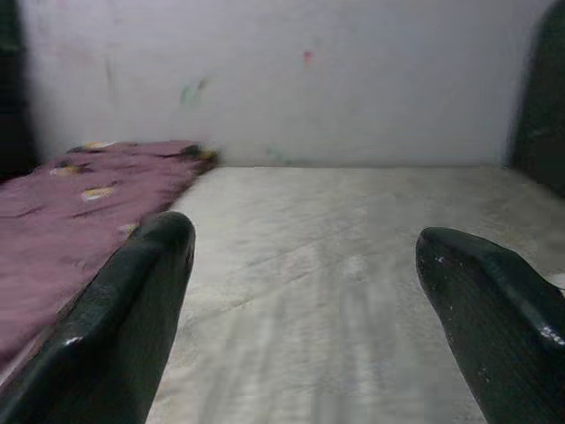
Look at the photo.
- deeper object, the surface at (116, 204) vs the surface at (184, 380): The surface at (116, 204).
- nearer to lens (the surface at (157, 366) / the surface at (543, 64)): The surface at (157, 366).
- the surface at (543, 64) to the surface at (481, 280) dist: 48.7 in.
